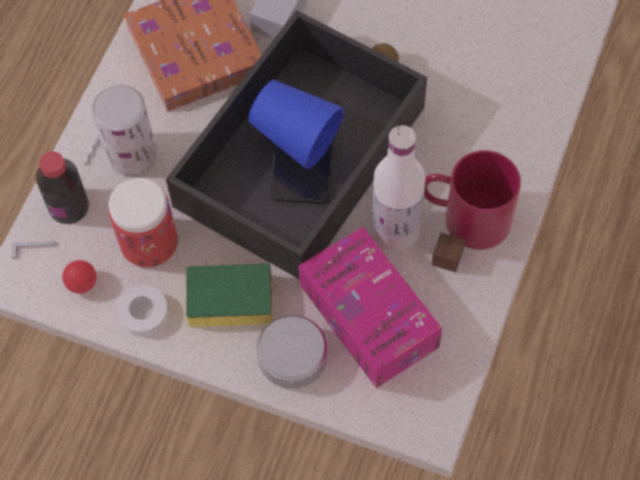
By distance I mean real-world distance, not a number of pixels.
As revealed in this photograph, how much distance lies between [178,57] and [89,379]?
3.342ft

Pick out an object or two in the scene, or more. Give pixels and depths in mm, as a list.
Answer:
- bottle [398, 193]: 1608 mm
- can [124, 129]: 1687 mm

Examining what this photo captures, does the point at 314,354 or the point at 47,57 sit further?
the point at 47,57

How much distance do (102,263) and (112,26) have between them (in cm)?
141.3

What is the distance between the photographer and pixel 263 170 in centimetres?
179.0

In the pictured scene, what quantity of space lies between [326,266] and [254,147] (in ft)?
0.75

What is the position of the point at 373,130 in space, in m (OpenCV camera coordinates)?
(0.070, -0.144, 1.814)

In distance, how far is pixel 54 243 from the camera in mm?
1747

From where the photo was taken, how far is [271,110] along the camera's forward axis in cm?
172.7

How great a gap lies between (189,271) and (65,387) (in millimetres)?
1062

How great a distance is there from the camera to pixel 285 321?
1.66 m

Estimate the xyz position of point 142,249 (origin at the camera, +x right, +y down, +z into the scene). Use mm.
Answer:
(-217, 12, 1681)

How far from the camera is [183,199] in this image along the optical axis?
1.73 metres

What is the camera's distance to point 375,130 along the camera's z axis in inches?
71.41

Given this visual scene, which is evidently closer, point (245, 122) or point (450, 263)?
point (450, 263)

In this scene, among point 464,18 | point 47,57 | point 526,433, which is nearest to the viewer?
point 464,18

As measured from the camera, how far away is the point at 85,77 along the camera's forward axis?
2987mm

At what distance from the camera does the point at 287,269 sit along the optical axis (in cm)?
171.7
